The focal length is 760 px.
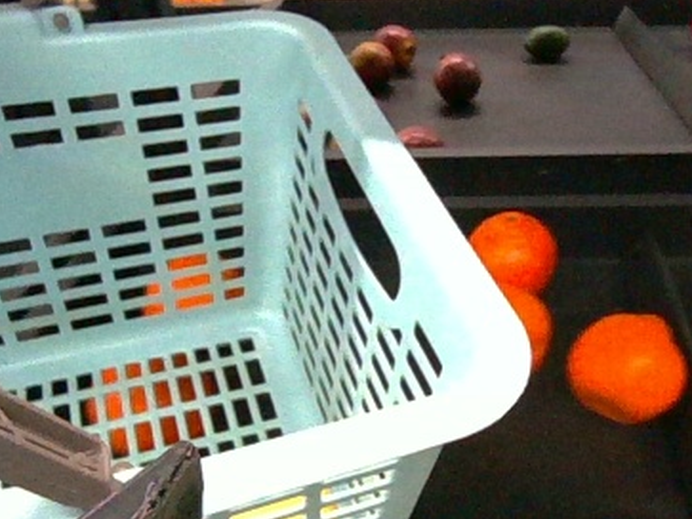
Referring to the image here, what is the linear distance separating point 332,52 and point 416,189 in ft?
0.376

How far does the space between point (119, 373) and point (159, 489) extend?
402 millimetres

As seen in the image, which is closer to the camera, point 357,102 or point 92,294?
point 357,102

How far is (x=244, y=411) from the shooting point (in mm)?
460

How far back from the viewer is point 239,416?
458mm

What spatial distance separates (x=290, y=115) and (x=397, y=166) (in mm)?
122

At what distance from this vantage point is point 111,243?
0.449m

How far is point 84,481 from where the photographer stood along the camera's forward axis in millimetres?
179

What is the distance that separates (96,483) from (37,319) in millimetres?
309

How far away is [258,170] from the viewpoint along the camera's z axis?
1.470 feet

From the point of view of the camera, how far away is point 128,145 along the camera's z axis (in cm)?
42.2

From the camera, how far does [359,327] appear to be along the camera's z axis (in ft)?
1.192

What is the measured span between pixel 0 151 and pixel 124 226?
7.6cm

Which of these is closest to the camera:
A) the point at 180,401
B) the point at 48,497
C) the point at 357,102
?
the point at 48,497

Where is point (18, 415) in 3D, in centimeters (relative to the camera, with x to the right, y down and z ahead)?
(-7.2, 3.5, 17.6)

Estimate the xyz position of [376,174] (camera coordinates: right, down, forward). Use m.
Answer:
(0.013, -0.034, 0.313)

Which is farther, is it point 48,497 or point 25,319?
point 25,319

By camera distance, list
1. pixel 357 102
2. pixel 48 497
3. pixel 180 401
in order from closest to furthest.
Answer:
pixel 48 497, pixel 357 102, pixel 180 401

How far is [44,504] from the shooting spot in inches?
7.30

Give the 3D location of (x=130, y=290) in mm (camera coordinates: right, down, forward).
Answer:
(-131, 20, 490)

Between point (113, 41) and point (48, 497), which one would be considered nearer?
point (48, 497)

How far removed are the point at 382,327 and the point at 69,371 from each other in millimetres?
237

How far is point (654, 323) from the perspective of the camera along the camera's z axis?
1.879ft
